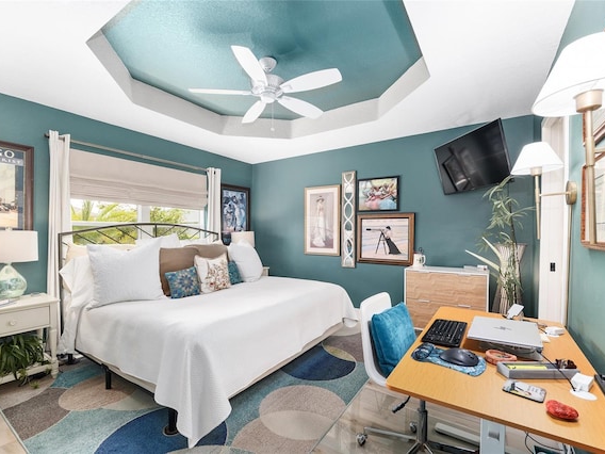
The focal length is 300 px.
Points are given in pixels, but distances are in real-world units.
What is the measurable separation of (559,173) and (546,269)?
0.78 m

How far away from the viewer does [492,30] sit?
1.92m

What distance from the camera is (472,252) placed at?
3611 millimetres

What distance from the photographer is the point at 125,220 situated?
3.65 metres

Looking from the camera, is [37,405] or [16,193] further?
[16,193]

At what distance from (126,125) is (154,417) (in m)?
3.04

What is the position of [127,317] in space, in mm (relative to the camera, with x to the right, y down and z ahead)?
(-1277, 656, 2165)

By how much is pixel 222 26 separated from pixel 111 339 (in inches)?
95.5

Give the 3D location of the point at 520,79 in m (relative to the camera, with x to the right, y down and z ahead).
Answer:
(1.80, -1.22, 2.54)

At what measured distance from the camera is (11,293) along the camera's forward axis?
96.1 inches

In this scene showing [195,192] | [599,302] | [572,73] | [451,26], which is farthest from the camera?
[195,192]

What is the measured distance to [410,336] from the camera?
1.86m

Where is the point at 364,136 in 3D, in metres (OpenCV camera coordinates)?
(0.82, -1.19, 4.02)

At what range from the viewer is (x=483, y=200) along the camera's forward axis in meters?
3.56

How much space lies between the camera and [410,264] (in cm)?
397

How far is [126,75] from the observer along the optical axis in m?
2.76

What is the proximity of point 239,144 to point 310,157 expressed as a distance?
119cm

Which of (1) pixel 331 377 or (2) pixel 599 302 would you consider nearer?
(2) pixel 599 302

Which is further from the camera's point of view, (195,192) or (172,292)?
(195,192)

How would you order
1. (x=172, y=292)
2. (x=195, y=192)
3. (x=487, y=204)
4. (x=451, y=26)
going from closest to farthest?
1. (x=451, y=26)
2. (x=172, y=292)
3. (x=487, y=204)
4. (x=195, y=192)

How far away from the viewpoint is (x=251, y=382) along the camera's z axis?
2.11 m

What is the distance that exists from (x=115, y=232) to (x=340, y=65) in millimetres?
3081

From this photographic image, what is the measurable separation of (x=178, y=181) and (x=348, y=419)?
11.3 ft
